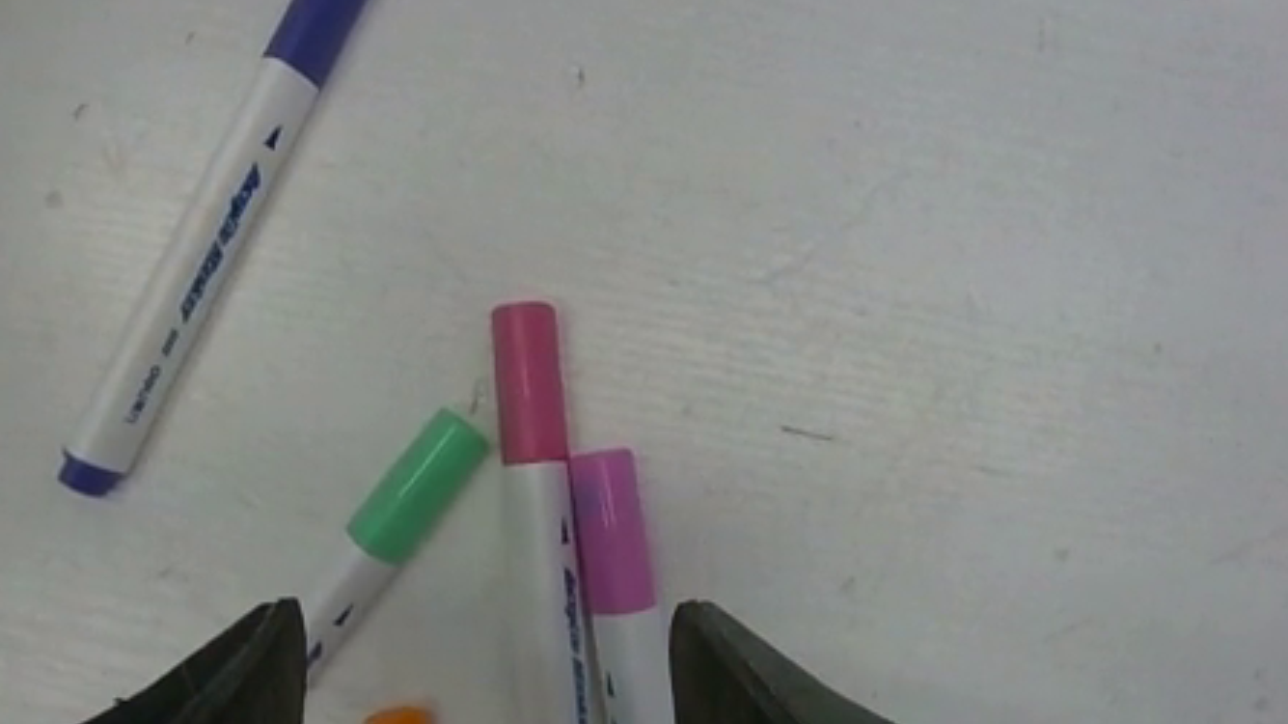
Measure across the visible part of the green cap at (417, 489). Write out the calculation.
True size ≈ 3.1 cm
Opposite edges: (368, 554), (469, 423)
Size in the image = √((469 − 368)² + (554 − 423)²) = 165 px
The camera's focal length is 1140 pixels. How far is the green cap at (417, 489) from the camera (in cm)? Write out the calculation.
Depth = focal length × true size ÷ size in the image = 1140 × 3.1 ÷ 165 = 21.4 cm
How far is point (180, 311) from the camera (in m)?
0.23
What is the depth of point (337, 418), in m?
0.23
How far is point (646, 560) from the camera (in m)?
0.22
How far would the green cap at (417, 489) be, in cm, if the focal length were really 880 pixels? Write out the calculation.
Depth = focal length × true size ÷ size in the image = 880 × 3.1 ÷ 165 = 16.5 cm
